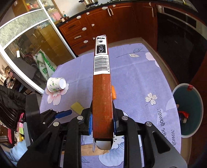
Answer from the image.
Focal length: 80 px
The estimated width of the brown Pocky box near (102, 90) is 0.9 inches.
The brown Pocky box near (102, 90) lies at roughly 3.9 inches from the camera.
